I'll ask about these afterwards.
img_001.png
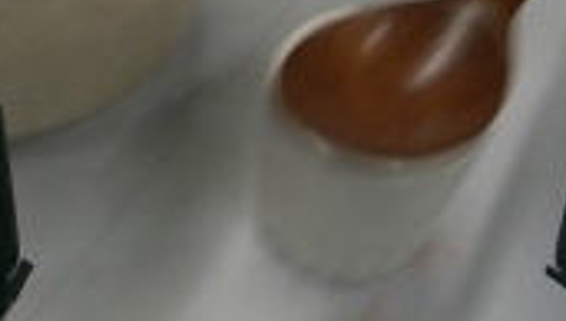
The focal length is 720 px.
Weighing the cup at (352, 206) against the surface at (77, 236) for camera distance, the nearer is the cup at (352, 206).
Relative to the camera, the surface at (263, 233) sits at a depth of 25.3 centimeters.
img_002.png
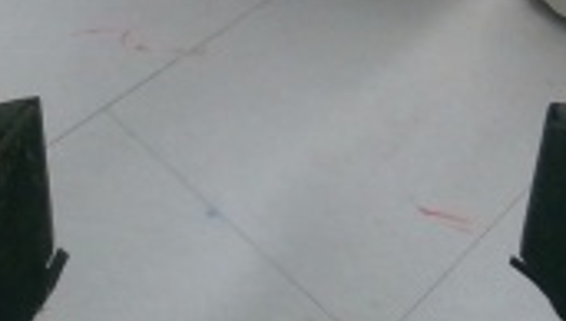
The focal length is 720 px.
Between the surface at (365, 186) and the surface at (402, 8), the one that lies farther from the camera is the surface at (402, 8).
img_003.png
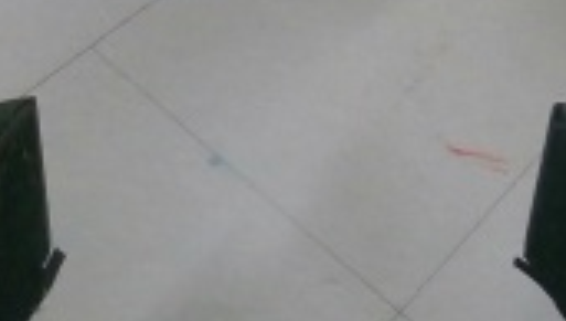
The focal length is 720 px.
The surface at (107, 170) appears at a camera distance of 15.2 centimeters.
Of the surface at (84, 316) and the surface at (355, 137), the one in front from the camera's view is the surface at (84, 316).
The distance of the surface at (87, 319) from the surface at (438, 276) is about 7.0 centimeters.
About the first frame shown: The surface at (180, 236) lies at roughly 24.9 centimeters from the camera.
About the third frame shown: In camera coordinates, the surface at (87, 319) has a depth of 13.4 centimeters.
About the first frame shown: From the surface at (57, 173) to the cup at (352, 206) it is 11.5 centimeters.
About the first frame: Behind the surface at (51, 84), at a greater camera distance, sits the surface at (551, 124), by 6.9 centimeters.
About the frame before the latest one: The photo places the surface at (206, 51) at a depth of 20.5 centimeters.
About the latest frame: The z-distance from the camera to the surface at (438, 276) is 14.6 centimeters.
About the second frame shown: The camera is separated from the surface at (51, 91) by 19.1 centimeters.
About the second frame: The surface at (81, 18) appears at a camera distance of 20.8 centimeters.
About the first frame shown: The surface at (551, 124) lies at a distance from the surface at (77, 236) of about 18.9 centimeters.
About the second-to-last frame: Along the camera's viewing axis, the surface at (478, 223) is 18.1 centimeters out.
